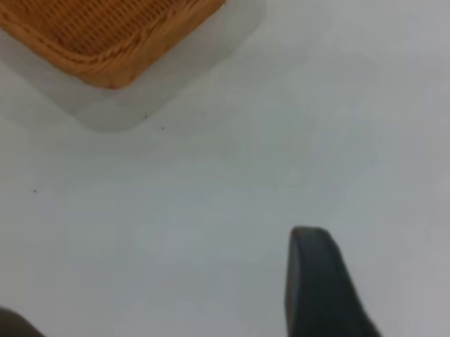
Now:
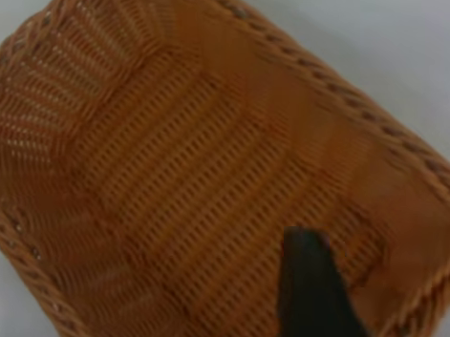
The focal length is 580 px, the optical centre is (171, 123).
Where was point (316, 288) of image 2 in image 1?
on the gripper
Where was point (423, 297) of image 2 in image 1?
out of view
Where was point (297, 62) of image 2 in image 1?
out of view
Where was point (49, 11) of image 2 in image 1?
out of view
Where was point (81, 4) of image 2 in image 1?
out of view
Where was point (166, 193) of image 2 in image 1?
out of view
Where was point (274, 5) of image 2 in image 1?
out of view
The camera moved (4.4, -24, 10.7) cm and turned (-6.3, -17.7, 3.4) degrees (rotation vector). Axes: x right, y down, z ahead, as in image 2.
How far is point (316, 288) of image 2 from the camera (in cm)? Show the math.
Same point in image 1: it moves with the camera, so can't triangulate
Depth by eye ≈ 9.7 cm
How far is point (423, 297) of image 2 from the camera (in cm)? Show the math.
Same point in image 1: out of view, so can't triangulate
Depth by eye ≈ 27.0 cm
